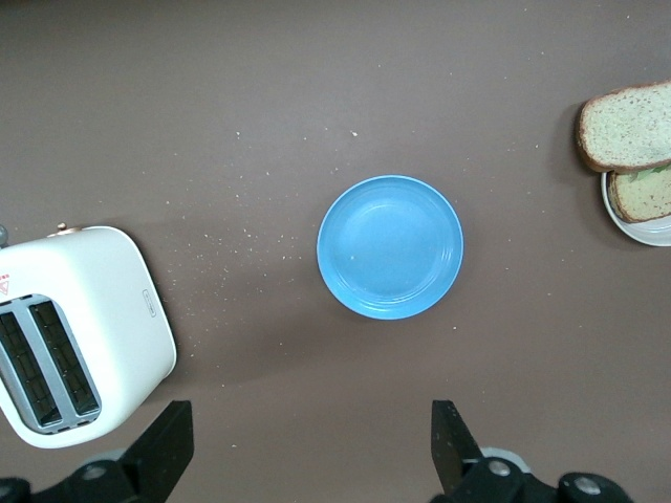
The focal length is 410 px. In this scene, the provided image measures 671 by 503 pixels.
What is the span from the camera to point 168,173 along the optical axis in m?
0.54

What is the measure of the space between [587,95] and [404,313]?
388 mm

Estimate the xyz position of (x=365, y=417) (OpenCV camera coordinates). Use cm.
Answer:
(4.0, 24.7, 61.7)

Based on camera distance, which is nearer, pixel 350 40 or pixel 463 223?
pixel 350 40

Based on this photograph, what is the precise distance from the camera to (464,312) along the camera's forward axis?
59.3 cm

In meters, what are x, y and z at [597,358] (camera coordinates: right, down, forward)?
(0.393, 0.157, 0.613)

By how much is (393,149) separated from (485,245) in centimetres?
18.9

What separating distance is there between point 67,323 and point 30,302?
0.140 feet

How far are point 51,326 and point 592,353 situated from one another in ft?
2.35

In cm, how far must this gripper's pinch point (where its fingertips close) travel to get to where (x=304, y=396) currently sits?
47.0

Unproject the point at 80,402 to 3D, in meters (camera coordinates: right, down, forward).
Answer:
(-0.279, 0.159, 0.434)

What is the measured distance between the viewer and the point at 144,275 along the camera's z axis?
1.772 feet

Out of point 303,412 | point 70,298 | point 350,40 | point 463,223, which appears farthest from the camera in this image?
point 303,412

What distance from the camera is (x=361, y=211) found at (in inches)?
21.82

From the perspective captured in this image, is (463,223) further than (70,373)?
Yes

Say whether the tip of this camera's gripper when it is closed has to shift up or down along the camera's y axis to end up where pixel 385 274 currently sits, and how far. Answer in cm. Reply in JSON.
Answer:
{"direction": "up", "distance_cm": 3.7}

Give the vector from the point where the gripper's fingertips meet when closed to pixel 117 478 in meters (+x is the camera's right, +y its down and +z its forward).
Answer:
(-0.045, -0.006, -0.063)

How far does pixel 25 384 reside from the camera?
0.42m

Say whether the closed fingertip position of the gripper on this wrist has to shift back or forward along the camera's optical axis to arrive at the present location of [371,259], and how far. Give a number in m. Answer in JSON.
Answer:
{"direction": "forward", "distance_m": 0.404}

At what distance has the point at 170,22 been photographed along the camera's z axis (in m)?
0.51

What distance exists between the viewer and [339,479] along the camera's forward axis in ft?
2.08

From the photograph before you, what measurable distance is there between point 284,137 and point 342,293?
0.738ft

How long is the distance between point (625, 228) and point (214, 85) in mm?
596

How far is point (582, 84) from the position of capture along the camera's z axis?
54.3 cm

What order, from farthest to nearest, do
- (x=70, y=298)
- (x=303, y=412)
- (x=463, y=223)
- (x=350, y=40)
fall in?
(x=303, y=412), (x=463, y=223), (x=350, y=40), (x=70, y=298)

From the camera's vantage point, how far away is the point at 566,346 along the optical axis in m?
0.61
